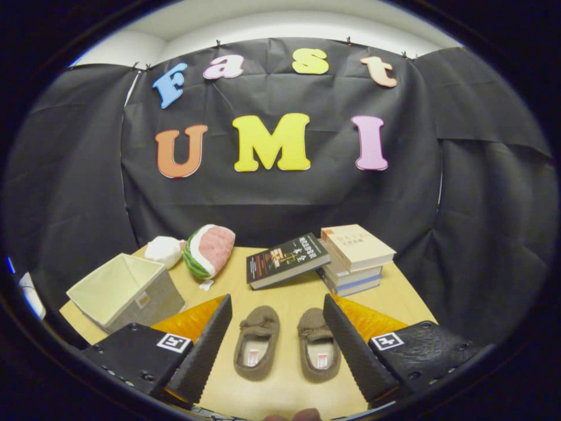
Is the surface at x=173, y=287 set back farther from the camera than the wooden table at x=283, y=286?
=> nope
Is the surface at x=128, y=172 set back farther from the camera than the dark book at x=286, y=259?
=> yep
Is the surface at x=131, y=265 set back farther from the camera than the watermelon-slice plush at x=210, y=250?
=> nope
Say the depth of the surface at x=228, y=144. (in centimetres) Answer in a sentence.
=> In camera coordinates, the surface at x=228, y=144 has a depth of 81.6cm.
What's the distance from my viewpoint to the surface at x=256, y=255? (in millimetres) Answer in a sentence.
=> The camera sees the surface at x=256, y=255 at a depth of 645mm.
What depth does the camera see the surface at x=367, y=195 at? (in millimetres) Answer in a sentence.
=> The surface at x=367, y=195 sits 827mm from the camera.
